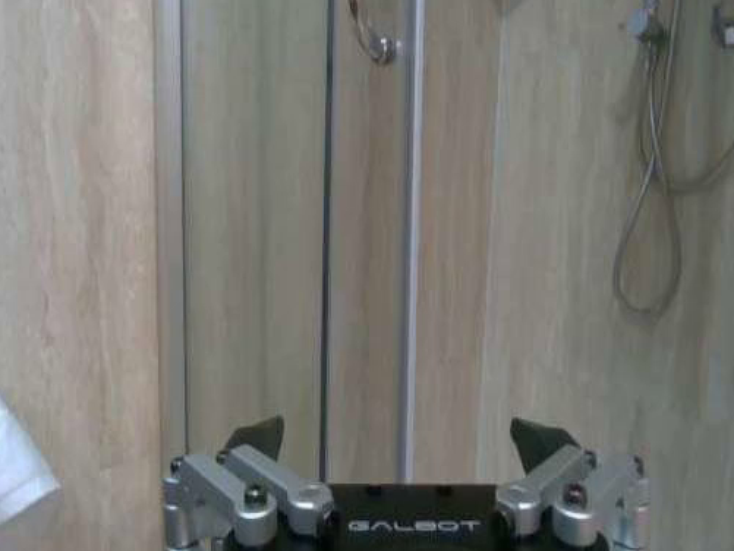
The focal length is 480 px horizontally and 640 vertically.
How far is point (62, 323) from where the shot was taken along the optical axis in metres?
0.656

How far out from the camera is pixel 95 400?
0.695m

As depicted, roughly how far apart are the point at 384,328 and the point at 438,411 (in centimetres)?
74.5

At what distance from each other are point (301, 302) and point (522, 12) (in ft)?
2.907

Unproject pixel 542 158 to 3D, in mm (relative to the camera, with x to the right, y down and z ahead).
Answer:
(397, -198, 1072)

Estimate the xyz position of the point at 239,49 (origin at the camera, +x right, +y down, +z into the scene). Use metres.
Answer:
(-0.155, -0.206, 0.581)

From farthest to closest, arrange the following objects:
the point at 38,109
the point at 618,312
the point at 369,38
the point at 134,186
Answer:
the point at 618,312
the point at 134,186
the point at 38,109
the point at 369,38

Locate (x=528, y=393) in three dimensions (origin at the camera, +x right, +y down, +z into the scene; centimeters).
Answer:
(38.0, 20.8, 112.3)

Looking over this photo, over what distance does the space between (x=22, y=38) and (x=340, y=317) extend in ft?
1.638

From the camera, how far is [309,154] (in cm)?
46.6

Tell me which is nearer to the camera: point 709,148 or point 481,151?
point 709,148

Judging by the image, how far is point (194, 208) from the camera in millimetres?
692

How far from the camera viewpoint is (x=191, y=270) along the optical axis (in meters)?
0.707

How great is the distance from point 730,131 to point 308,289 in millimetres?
802

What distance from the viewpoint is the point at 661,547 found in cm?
92.5

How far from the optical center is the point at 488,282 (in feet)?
3.889

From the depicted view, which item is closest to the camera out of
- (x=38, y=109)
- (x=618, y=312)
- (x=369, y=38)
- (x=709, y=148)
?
(x=369, y=38)

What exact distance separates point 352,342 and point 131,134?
1.482 ft

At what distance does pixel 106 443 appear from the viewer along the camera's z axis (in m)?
0.710

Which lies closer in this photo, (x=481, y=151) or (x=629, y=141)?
(x=629, y=141)

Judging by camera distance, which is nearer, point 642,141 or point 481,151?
point 642,141

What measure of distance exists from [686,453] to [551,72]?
642 millimetres

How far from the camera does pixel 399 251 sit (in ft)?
1.338
